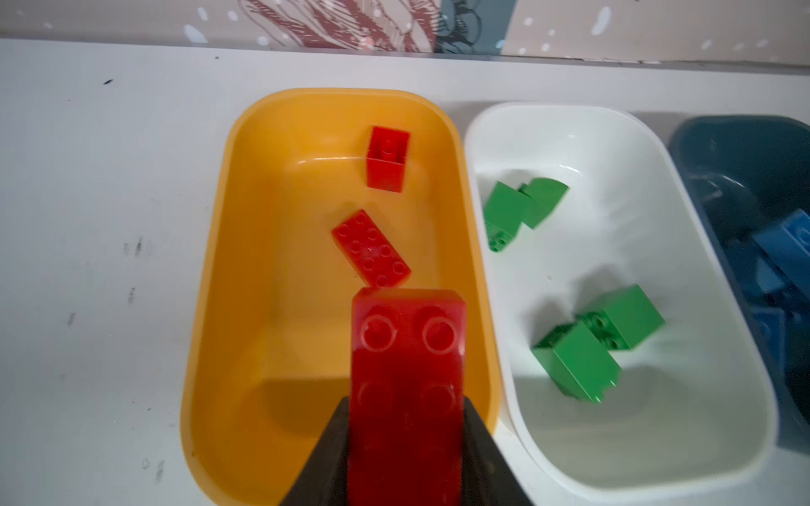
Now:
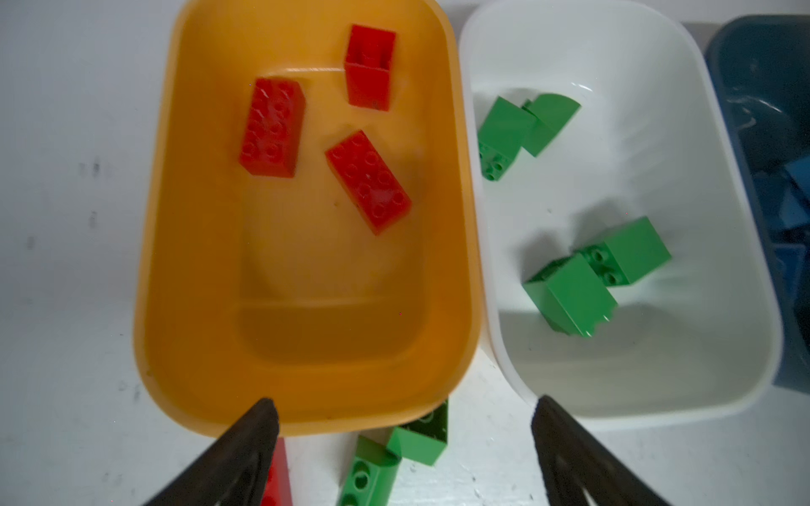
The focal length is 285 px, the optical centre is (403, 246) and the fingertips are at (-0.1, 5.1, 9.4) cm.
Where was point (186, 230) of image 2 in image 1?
[228, 309]
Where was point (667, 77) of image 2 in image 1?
[640, 165]
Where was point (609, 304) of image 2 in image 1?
[614, 369]
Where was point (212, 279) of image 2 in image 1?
[244, 353]
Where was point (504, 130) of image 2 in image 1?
[505, 210]
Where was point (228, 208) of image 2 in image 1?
[258, 283]
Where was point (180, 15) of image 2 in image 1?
[237, 127]
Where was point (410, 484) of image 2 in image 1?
out of view
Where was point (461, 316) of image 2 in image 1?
[479, 386]
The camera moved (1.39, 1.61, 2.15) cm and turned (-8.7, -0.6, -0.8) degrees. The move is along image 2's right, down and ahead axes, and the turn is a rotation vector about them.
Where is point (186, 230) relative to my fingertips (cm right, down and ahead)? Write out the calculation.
In image 1: (228, 309)
Lens distortion: small
With the camera's turn undone = (228, 309) rotated by (8.7, 0.6, 0.8) degrees = (235, 262)
Disparity in x = 235 - 186 = 49 px
Pixels from centre = 235 - 403 = -168 px
Depth = (focal length * move right - pixels from centre * move ahead) / disparity = (285 * 1.39 - (-168) * 2.15) / 49 = (396.15 - (-361.2)) / 49 = 757.35 / 49 = 15.5 cm
Right of the camera = (x - centre x) * depth / focal length = (186 - 403) * 15.5 / 285 = -11.8 cm
Down from the camera = (y - centre y) * depth / focal length = (230 - 246) * 15.5 / 285 = -0.9 cm
From the fingertips = (right, down, depth) - fingertips = (-11.8, -0.9, 15.5) - (-0.1, 5.1, 9.4) = (-11.7, -6.0, 6.1) cm
Would the fingertips close on that exact spot? no
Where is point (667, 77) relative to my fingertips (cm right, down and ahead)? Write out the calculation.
In image 1: (640, 165)
Lens distortion: small, but non-square pixels can throw off triangulation
Depth: about 20.0 cm
Right of the camera: about 18.6 cm
Down from the camera: about -11.1 cm
From the fingertips = (right, down, depth) - fingertips = (18.6, -11.1, 20.0) - (-0.1, 5.1, 9.4) = (18.7, -16.2, 10.6) cm
Would the fingertips close on that exact spot? no
